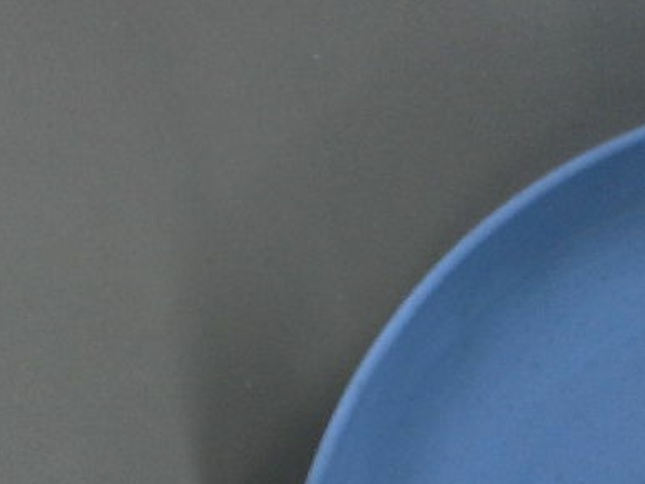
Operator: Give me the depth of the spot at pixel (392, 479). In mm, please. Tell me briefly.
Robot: I'd say 151 millimeters.
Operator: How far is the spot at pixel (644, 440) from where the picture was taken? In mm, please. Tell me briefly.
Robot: 163 millimeters or so.
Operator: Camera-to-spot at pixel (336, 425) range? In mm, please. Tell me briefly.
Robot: Roughly 143 millimeters from the viewpoint.
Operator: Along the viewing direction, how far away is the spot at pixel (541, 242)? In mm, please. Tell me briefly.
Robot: 153 millimeters, roughly.
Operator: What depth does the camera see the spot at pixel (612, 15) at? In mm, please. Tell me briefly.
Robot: It's about 176 millimeters away.
